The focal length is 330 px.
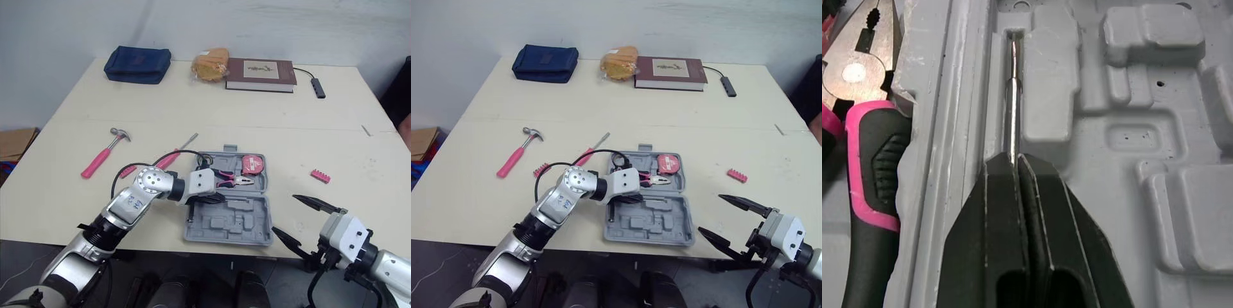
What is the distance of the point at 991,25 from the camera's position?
0.120 m

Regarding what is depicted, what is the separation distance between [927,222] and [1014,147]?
3.6 cm

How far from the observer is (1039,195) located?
74mm

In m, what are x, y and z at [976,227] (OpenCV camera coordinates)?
(-0.010, 0.015, 0.066)

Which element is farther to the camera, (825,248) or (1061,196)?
(825,248)

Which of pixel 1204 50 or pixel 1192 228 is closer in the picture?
pixel 1192 228

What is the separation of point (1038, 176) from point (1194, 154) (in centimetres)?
6.5

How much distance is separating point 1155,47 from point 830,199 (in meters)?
0.125

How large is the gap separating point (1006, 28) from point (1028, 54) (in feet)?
0.061

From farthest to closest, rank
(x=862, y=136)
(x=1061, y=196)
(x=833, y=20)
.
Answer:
1. (x=833, y=20)
2. (x=862, y=136)
3. (x=1061, y=196)

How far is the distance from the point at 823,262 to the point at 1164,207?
0.105 meters

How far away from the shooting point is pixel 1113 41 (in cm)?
11.8

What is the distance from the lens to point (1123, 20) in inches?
4.78

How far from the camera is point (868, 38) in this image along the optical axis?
11.7 cm

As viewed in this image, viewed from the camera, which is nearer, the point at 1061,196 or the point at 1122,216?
the point at 1061,196

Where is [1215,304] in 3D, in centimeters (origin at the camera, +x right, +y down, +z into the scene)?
(5.3, 4.3, 9.4)

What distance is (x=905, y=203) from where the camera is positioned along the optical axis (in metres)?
0.091

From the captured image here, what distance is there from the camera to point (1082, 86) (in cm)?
12.5

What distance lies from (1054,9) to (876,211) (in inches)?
3.69

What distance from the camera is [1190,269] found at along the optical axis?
0.298ft

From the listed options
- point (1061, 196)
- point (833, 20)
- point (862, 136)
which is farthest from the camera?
point (833, 20)

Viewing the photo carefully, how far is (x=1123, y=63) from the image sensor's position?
12.3cm

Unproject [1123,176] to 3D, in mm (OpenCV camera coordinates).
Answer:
(33, 8, 114)
